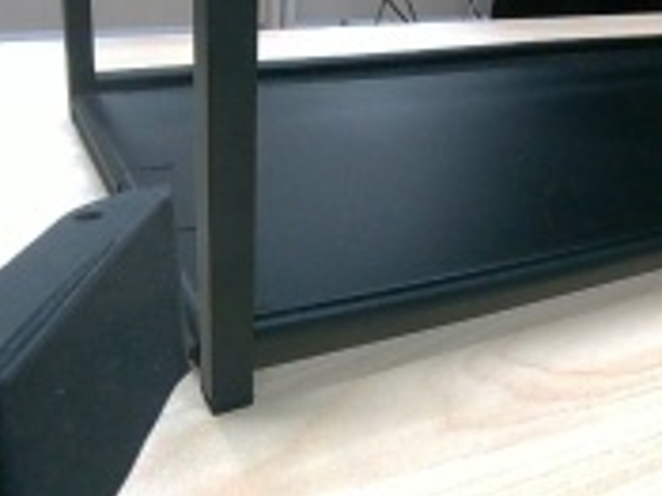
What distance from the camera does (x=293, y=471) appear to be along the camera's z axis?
22.3 centimetres

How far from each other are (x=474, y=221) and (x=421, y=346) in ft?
0.23

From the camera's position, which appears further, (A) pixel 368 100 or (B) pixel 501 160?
(A) pixel 368 100

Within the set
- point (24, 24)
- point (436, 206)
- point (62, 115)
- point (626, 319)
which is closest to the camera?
point (626, 319)

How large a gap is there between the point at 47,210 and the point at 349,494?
18.5 centimetres

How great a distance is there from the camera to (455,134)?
0.41 meters

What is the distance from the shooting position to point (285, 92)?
44.9cm

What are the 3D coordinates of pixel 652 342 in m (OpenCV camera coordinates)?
(0.113, 0.033, 0.280)

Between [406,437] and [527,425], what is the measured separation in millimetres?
36

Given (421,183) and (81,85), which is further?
(81,85)

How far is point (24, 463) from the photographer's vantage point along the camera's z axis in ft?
0.23

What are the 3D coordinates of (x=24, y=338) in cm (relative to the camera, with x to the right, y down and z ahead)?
(-2.4, 0.7, 6.9)

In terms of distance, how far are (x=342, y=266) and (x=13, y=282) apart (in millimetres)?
211

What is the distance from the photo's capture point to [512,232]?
315 mm

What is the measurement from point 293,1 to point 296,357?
1.51 meters

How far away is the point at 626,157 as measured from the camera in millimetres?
400

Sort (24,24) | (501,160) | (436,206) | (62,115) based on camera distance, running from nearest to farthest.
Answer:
(436,206) → (501,160) → (62,115) → (24,24)

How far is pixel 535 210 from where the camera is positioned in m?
0.34

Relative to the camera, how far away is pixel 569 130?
0.43 meters

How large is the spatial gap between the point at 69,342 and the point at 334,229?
0.24 m

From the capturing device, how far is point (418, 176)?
0.36 m

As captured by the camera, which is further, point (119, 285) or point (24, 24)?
point (24, 24)

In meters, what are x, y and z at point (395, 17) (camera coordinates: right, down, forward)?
(0.144, -0.516, 1.801)
